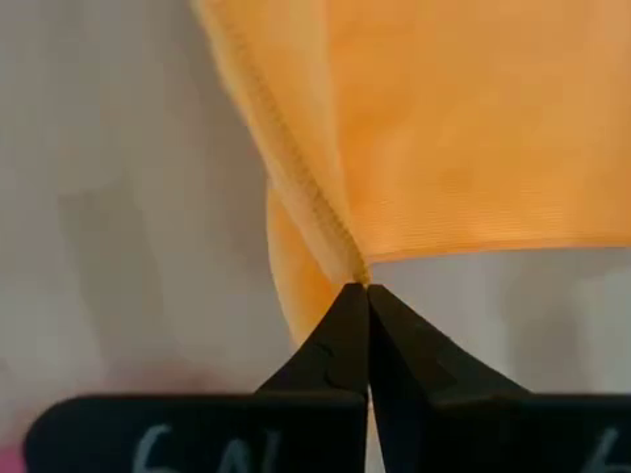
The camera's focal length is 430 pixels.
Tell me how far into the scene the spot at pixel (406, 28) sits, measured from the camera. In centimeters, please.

21

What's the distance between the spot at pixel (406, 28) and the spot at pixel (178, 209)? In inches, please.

6

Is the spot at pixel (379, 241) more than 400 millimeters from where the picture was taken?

No

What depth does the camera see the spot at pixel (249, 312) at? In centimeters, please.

25

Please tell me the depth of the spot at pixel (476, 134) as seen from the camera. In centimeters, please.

20

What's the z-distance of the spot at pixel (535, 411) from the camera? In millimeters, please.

35

